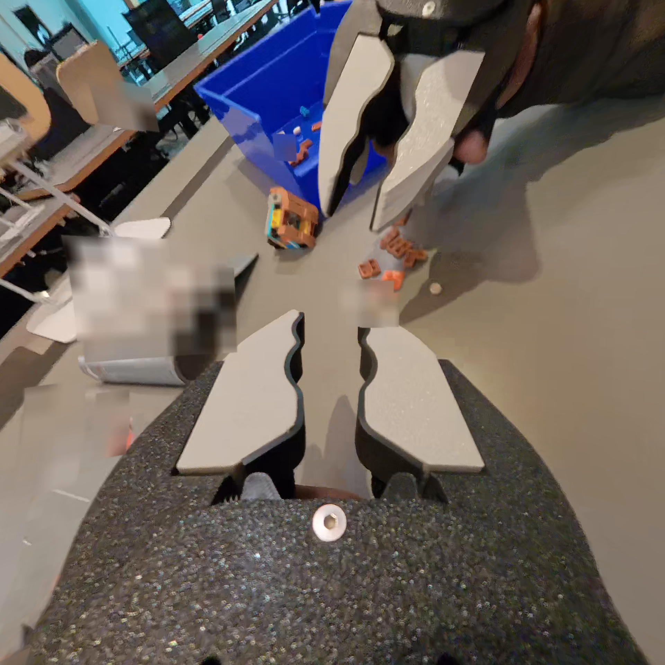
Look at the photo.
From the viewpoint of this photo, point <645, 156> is 21 cm away.
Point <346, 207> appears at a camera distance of 30 cm.
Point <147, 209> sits 50 cm from the camera.
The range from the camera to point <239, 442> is 7 cm.
